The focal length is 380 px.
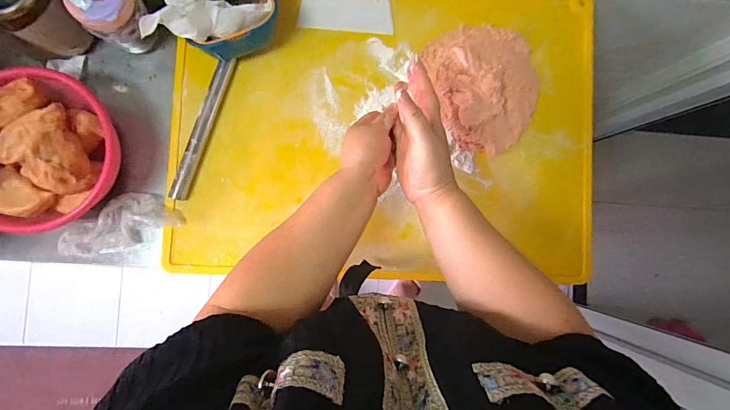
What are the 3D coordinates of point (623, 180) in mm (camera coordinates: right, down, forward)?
(1253, -118, 1857)

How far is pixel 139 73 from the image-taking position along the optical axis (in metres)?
0.609

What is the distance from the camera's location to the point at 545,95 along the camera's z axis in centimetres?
65.2

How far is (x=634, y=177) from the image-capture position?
1.816 m

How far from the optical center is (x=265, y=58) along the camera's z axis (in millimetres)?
612

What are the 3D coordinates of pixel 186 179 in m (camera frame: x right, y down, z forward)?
(-0.273, -0.040, 0.586)

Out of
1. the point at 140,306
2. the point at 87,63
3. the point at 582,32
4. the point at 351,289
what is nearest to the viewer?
the point at 351,289

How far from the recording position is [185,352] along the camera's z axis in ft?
0.948

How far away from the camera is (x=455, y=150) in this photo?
0.626m

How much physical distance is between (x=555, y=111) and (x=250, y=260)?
55.8 centimetres

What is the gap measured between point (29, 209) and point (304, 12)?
19.24 inches

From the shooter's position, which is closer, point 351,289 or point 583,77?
point 351,289

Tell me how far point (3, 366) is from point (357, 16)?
171.9cm

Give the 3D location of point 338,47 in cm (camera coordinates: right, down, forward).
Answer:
(-4.4, -26.0, 63.2)

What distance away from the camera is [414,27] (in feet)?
2.106

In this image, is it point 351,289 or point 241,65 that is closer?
point 351,289

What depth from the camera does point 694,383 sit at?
0.903 meters

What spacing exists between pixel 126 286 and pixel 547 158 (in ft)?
4.612

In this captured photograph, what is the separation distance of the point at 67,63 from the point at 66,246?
278 millimetres

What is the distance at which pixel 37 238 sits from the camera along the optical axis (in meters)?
0.584

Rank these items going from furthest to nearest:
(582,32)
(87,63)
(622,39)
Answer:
(622,39)
(582,32)
(87,63)

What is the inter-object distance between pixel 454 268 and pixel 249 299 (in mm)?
214
